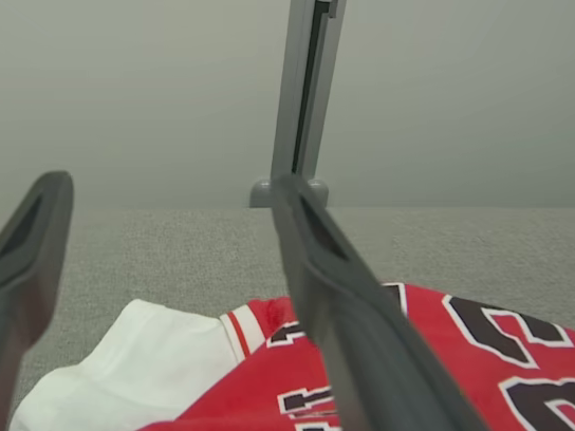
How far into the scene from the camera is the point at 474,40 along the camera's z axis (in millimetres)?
688

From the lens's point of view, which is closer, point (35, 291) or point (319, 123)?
point (35, 291)

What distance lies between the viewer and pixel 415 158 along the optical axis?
30.56 inches

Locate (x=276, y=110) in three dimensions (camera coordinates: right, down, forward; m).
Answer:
(-0.014, -0.142, 0.689)

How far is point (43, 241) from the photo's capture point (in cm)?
7.7

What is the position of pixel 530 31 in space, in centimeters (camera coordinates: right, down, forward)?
(30.9, -23.9, 69.6)

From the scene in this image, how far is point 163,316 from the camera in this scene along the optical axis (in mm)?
284

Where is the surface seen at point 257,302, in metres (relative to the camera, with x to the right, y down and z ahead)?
(-0.018, 0.049, 0.308)

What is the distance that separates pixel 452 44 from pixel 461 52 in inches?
0.67

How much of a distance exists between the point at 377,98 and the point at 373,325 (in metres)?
0.667

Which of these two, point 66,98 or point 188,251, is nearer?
point 188,251

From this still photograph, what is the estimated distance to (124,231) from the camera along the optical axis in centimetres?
40.3

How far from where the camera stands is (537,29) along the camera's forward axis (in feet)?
2.286

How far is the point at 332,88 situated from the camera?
689 mm

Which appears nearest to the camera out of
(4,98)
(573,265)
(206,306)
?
(206,306)

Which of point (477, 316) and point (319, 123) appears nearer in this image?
point (477, 316)

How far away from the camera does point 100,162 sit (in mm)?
677

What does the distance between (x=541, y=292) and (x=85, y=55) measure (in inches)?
20.70

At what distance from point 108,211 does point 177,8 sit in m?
0.292

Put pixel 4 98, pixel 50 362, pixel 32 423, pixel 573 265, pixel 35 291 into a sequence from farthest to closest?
pixel 4 98
pixel 573 265
pixel 50 362
pixel 32 423
pixel 35 291

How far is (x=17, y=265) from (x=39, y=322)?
0.011 meters

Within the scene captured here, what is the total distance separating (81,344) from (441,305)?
7.48 inches

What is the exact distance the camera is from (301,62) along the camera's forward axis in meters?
0.661
